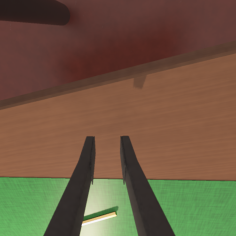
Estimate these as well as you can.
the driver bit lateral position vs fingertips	0.009 m to the left
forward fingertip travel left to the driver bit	0.018 m
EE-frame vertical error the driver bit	0.133 m down
